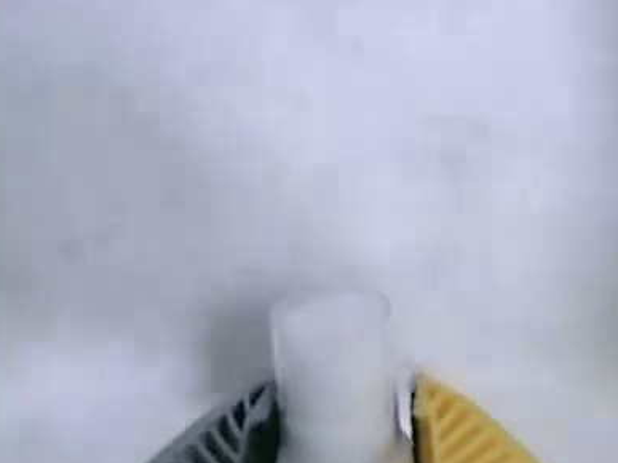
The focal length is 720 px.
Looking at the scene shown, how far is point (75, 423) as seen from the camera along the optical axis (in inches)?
5.37

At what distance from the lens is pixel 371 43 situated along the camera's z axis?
11.2cm

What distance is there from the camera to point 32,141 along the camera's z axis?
0.391 ft

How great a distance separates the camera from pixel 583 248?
0.400 feet

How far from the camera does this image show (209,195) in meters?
0.121

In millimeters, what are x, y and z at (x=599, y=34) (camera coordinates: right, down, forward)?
(44, -30, 110)

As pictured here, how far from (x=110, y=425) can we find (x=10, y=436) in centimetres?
1.9

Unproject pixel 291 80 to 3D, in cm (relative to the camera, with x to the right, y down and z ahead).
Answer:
(-0.3, -2.3, 11.4)

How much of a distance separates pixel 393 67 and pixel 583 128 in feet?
0.106

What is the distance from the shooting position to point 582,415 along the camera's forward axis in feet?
0.435

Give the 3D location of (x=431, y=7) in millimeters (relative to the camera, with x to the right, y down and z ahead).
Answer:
(18, -33, 110)

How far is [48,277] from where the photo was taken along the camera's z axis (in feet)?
0.417

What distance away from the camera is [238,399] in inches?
4.65

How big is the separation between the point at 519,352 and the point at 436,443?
3.1cm

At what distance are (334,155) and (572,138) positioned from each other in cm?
3.9

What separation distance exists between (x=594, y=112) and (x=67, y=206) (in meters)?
0.087

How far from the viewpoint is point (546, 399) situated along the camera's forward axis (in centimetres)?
13.2

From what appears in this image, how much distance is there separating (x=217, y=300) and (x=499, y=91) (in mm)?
59
